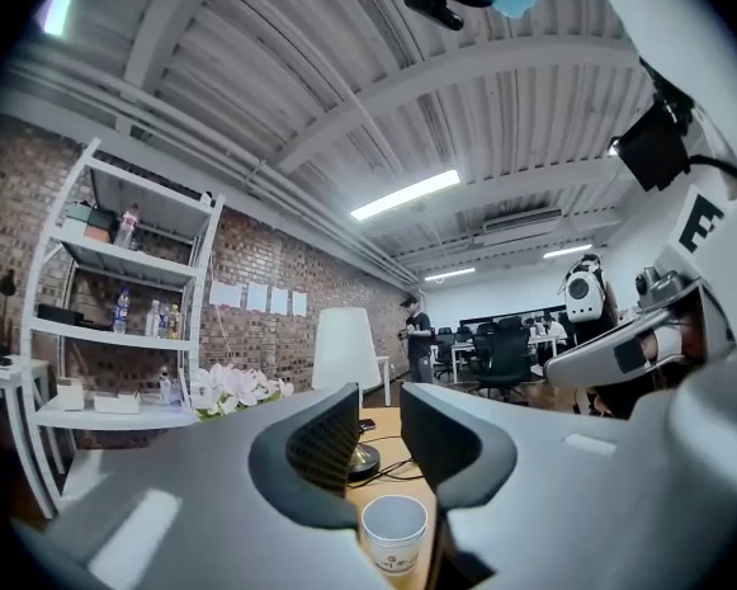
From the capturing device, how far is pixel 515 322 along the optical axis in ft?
7.064

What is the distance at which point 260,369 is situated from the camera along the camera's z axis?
1.702 m

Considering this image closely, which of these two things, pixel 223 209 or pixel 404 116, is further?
pixel 223 209

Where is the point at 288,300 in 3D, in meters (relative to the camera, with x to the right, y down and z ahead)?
(-0.928, 0.061, 2.142)

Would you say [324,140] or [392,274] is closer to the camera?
[324,140]

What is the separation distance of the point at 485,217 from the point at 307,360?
364.3cm

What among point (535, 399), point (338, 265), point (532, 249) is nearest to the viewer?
point (535, 399)

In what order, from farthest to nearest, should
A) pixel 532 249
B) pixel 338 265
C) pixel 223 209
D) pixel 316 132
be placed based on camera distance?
pixel 532 249 → pixel 338 265 → pixel 223 209 → pixel 316 132

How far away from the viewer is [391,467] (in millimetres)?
349

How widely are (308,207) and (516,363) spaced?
3.108 meters

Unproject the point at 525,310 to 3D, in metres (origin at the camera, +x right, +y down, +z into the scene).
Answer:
(4.025, 0.414, 4.050)

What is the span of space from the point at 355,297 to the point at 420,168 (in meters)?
2.248

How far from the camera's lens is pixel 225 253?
1570mm

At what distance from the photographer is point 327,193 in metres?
2.392

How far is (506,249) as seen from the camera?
13.236 feet

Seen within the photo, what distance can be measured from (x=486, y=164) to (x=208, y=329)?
3.458 m

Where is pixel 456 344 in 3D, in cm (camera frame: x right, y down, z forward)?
(201.5, 115.7, 411.4)

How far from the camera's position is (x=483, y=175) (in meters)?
2.045

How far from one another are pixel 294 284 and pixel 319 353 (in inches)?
80.53

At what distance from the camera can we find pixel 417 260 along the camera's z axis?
4.176m

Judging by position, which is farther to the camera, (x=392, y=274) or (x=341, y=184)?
(x=392, y=274)

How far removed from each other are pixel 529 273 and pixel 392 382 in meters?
4.398

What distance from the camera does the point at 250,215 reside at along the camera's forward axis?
1833 millimetres
